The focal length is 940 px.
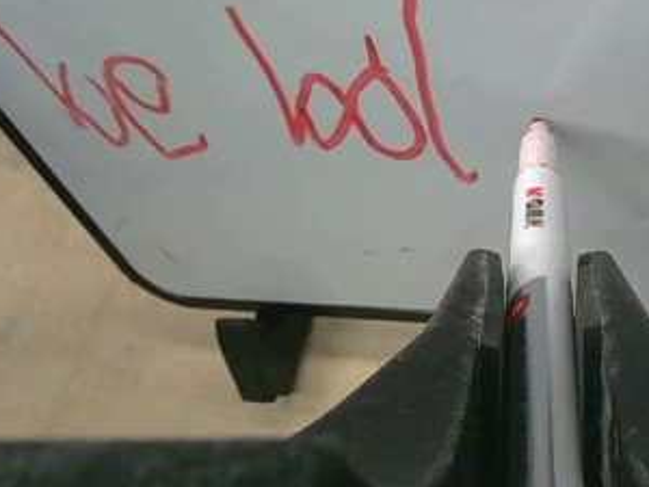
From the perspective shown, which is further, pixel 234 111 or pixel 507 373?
pixel 234 111

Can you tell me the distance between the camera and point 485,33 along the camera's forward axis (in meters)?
0.193

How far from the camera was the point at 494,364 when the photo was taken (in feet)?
0.346

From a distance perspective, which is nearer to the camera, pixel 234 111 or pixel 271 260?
pixel 234 111

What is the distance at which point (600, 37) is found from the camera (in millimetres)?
180

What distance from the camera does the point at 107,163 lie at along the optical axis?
298 millimetres

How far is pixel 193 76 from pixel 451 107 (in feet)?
0.233

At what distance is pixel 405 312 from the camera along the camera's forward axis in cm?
28.9

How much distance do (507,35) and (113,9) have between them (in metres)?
0.103

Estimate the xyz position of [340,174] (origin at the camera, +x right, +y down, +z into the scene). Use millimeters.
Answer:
(5, -18, 252)

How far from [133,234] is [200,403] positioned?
7.2 cm

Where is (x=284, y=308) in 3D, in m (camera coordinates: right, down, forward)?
(-0.011, 0.021, 0.319)

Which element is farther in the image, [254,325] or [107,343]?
[107,343]

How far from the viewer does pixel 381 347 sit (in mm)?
320

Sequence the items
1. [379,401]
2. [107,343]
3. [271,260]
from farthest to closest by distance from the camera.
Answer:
[107,343] > [271,260] > [379,401]

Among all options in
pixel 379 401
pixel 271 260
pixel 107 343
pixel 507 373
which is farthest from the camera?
pixel 107 343

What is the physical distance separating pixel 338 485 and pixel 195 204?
0.851 feet

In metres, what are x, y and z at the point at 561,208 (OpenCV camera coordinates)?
(0.042, -0.006, 0.163)

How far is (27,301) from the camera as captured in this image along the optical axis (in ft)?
1.421

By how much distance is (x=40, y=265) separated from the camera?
0.437 metres

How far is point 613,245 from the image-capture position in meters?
0.223

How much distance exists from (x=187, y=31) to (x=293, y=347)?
0.422 feet

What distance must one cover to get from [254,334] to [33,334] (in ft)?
0.473
